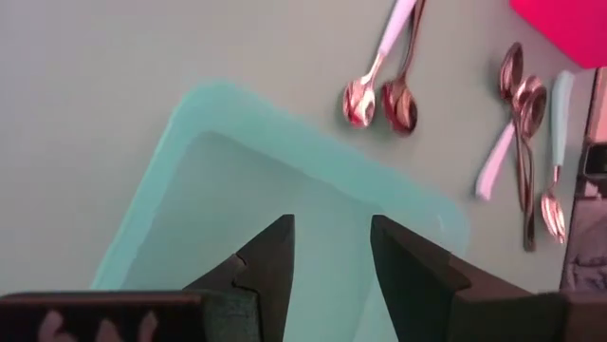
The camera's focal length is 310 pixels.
Question: Left/right offset of the pale teal tray located at (171, 180) with respect to the end effector (inches)?
Answer: left by 3.6

Question: How far forward of the tool tip is the pale teal tray located at (171, 180), along the tool axis (inches)?
Answer: 3.0

